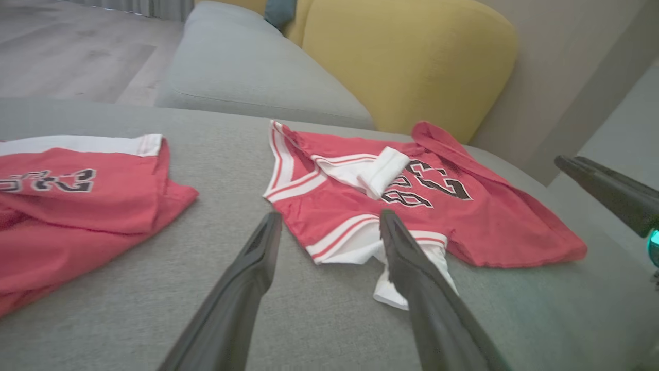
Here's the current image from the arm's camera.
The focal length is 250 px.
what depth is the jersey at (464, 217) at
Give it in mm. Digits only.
310
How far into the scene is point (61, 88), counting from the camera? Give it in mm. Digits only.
1018
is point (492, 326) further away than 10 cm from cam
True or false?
true
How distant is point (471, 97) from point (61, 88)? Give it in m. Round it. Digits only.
1.60
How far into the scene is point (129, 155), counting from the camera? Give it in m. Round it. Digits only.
0.23
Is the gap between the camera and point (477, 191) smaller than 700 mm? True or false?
true
